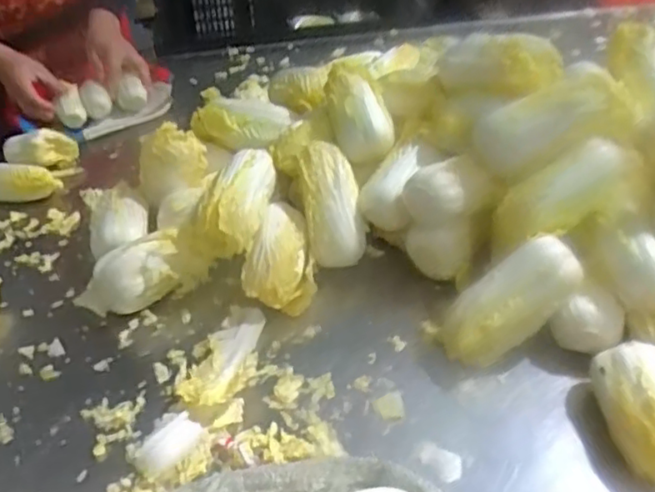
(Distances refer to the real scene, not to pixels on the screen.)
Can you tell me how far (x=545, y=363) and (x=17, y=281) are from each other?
2.056 ft

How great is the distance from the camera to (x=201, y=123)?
906 millimetres

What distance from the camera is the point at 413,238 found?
730 millimetres

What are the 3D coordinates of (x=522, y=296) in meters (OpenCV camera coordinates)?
(0.192, 0.050, 0.633)

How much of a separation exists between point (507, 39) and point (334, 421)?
0.451 metres

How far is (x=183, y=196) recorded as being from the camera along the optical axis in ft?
2.651

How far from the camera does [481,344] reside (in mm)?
642

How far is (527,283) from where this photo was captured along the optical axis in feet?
2.072

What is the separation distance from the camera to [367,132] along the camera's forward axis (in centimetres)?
77.1

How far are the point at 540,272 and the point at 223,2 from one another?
4.402ft

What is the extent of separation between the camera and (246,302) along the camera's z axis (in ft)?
2.399

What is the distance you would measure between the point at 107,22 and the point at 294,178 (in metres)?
0.536

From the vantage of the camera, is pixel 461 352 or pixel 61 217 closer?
pixel 461 352

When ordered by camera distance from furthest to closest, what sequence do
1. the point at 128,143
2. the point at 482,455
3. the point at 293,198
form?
the point at 128,143 → the point at 293,198 → the point at 482,455

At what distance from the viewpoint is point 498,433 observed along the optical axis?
60.6 cm

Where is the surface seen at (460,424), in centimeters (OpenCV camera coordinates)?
(12.8, 17.1, 61.8)

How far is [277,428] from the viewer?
0.614 metres

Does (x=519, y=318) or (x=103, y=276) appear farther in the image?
(x=103, y=276)

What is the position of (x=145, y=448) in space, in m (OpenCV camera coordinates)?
(-0.169, 0.188, 0.596)

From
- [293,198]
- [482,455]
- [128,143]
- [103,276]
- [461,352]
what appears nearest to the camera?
[482,455]

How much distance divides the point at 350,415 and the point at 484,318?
0.163 m

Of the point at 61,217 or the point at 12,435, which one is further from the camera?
the point at 61,217

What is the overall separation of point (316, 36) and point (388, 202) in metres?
0.727
